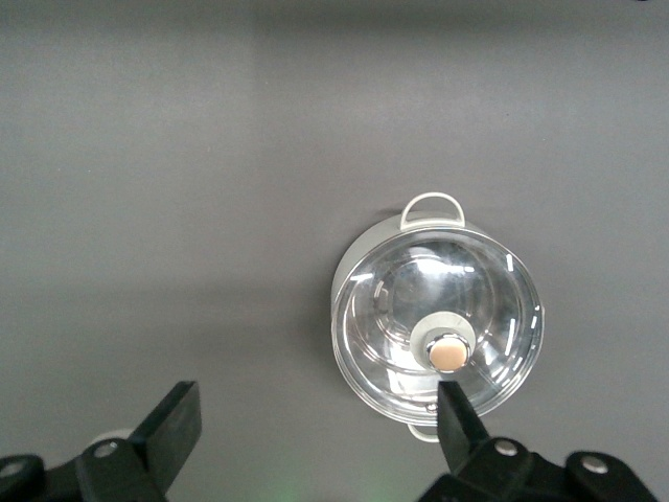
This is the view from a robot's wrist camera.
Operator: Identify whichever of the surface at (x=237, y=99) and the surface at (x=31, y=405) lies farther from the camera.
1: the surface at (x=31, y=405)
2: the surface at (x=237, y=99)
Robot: 1
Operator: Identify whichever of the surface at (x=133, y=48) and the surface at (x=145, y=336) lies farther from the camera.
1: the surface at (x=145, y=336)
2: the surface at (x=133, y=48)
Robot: 1
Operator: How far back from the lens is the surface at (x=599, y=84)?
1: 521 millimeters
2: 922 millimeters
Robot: 1
